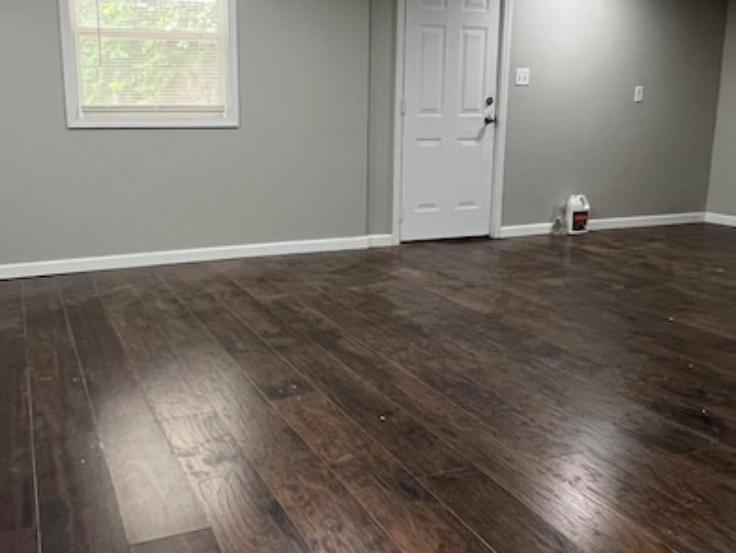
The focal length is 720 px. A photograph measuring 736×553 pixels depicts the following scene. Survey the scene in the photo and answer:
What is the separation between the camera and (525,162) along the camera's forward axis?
5903mm

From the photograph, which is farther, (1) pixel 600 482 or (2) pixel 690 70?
(2) pixel 690 70

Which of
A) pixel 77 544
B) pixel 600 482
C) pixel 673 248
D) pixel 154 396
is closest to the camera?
pixel 77 544

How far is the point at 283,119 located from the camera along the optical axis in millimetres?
4872

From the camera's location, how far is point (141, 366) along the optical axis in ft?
9.50

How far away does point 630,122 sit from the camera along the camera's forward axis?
6.32m

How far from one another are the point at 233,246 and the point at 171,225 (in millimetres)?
447

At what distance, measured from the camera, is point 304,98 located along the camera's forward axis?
4.91 meters

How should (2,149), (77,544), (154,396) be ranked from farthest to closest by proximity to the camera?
1. (2,149)
2. (154,396)
3. (77,544)

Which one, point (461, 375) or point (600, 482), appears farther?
point (461, 375)

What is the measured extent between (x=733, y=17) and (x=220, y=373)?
5.94 metres

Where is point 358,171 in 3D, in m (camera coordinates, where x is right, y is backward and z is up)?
(-0.07, -5.20, 0.76)

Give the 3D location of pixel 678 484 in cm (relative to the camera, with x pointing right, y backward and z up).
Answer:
(88, -211, -59)

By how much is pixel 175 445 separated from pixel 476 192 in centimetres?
401

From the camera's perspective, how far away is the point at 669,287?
4.40m

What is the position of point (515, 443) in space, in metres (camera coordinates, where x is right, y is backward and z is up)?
(0.47, -2.33, -0.53)

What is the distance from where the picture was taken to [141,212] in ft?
15.0

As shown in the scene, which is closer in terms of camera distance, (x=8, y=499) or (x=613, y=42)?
(x=8, y=499)

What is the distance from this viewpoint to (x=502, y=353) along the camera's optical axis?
10.4ft

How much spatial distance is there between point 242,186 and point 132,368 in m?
2.21

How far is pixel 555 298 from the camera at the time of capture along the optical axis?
13.4 feet

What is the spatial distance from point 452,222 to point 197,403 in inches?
139

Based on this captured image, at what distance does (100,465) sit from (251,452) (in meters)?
0.45
